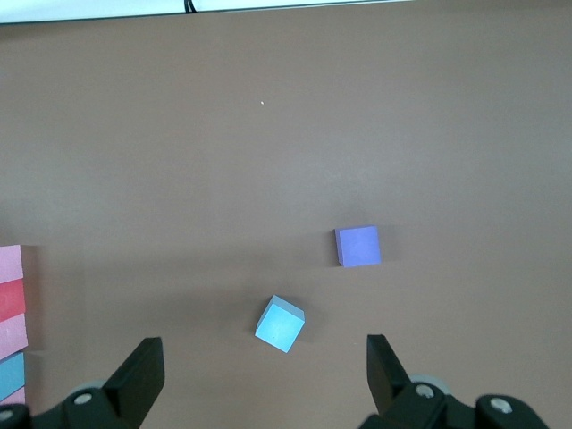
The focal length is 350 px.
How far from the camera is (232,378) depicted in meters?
0.611

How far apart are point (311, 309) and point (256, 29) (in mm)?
499

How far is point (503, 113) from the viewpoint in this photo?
1.961 ft

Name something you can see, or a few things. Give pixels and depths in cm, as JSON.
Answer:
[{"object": "purple cube", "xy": [357, 246], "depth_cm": 54.5}, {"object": "loose light blue cube", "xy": [279, 324], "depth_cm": 55.0}]

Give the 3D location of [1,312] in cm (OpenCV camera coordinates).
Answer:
(-47.2, 15.9, 56.4)

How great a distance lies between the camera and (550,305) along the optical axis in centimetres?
60.5

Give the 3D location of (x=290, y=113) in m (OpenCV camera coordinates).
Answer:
(0.005, -0.179, 0.600)

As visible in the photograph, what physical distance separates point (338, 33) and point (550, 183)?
17.87 inches

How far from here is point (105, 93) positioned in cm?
60.1

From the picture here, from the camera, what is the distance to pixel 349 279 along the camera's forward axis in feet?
1.989

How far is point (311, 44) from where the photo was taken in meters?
0.597

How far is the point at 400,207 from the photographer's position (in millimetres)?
603

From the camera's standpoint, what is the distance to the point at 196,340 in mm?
609

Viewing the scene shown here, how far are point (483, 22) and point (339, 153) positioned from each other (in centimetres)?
33.7

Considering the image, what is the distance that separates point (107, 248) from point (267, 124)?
1.165 feet
